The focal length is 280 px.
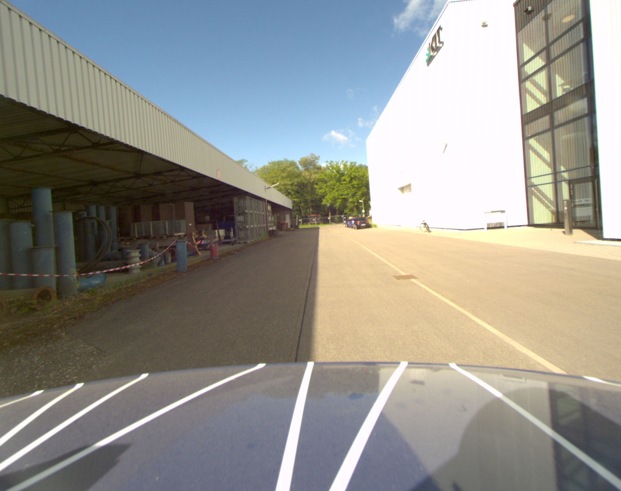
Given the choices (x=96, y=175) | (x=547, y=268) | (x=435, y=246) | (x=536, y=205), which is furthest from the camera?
(x=536, y=205)

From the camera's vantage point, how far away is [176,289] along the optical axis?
24.1 ft

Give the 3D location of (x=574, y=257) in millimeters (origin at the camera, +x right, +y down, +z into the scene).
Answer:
(7505, 331, 7902)

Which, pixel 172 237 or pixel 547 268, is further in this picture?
pixel 172 237

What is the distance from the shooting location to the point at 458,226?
714 inches

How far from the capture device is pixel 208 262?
12.3 metres

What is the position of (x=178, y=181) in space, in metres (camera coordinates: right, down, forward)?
(-10.06, -4.89, 20.75)

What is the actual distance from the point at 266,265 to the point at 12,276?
21.4ft

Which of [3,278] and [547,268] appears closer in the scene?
[3,278]

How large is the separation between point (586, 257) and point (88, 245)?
632 inches

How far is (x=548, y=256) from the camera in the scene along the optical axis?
833 centimetres

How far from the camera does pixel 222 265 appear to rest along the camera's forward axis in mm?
11307

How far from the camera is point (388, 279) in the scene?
769 centimetres

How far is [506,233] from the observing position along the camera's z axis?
51.0 feet

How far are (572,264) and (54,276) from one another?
12.4 m

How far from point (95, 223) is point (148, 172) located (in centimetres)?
805

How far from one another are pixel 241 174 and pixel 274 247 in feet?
19.4

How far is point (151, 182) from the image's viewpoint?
772 inches

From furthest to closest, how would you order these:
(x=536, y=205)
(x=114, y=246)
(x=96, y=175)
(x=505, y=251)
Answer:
(x=536, y=205)
(x=96, y=175)
(x=114, y=246)
(x=505, y=251)

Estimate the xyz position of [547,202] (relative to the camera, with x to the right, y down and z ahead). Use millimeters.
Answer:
(14580, -2644, 16770)

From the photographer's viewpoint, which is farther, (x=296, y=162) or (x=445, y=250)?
(x=296, y=162)

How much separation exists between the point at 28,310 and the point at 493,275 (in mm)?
9929

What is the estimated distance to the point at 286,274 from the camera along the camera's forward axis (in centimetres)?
873
